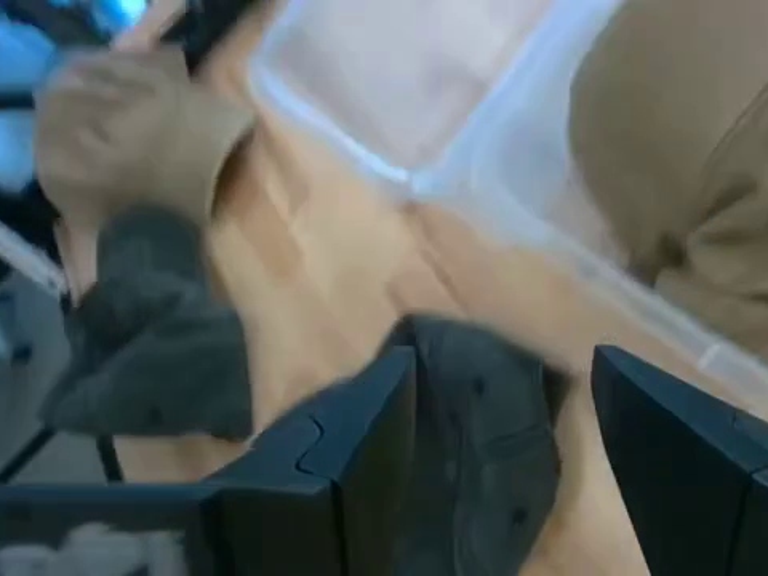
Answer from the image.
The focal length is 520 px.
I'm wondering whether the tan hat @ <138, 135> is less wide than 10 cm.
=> no
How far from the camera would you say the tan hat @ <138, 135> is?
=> around 53.2 cm
